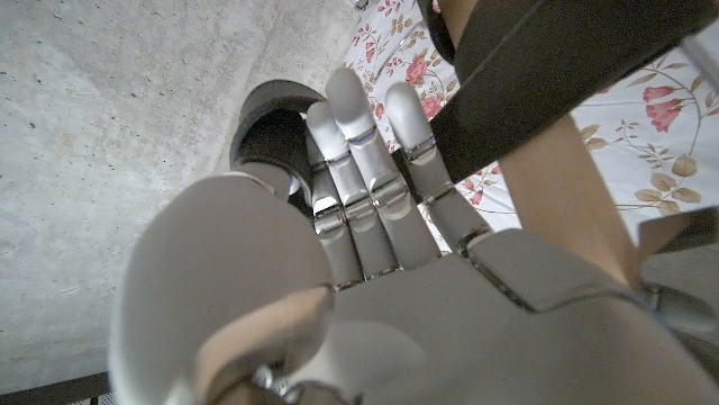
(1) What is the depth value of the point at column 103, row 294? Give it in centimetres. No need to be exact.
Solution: ~81 centimetres.
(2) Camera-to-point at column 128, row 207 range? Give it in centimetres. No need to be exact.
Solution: ~72 centimetres.
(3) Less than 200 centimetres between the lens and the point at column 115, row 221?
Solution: Yes.
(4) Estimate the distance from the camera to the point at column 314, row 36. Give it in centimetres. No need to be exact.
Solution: ~78 centimetres.
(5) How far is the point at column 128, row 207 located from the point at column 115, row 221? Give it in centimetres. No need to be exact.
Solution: ~5 centimetres.
